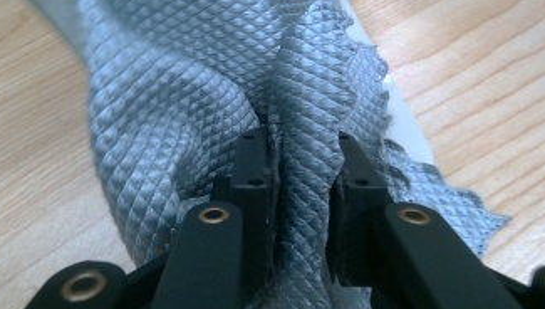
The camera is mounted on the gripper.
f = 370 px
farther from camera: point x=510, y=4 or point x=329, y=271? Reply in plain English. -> Point x=510, y=4 sits farther back.
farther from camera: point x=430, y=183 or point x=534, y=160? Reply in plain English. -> Point x=534, y=160 sits farther back.
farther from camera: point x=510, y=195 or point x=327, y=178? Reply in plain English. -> Point x=510, y=195 sits farther back.
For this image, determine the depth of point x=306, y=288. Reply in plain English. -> It's about 81 millimeters away.
